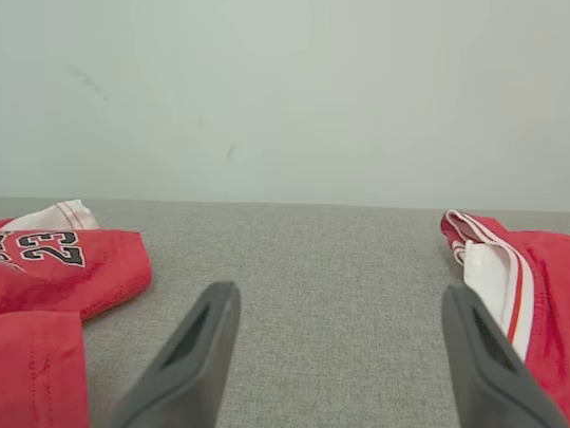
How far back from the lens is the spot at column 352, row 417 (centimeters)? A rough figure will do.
Roughly 23 centimeters
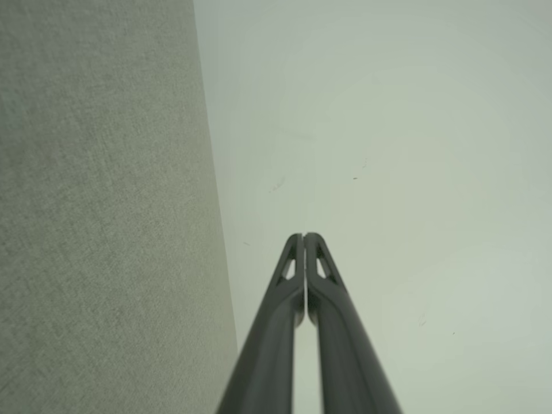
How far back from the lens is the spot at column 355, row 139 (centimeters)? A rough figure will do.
Roughly 52 centimeters
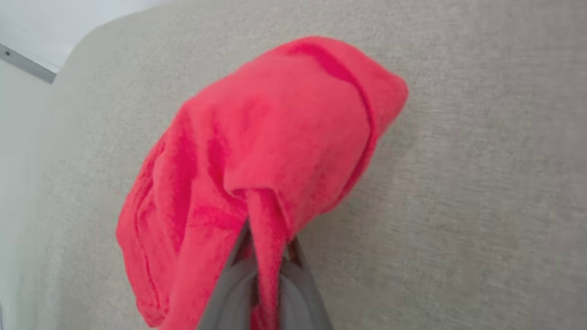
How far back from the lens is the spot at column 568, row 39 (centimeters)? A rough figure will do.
Roughly 15 centimeters
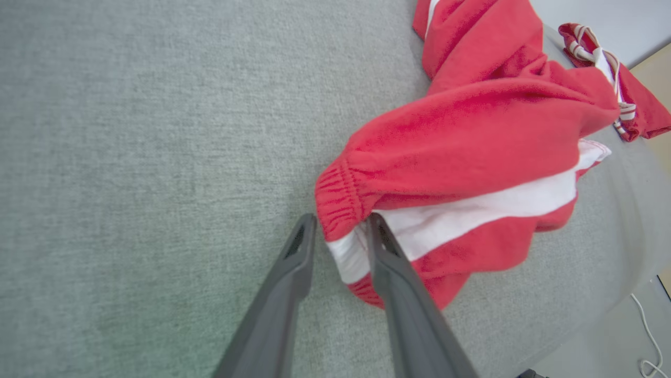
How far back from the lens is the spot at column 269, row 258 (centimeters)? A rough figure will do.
Roughly 10 centimeters
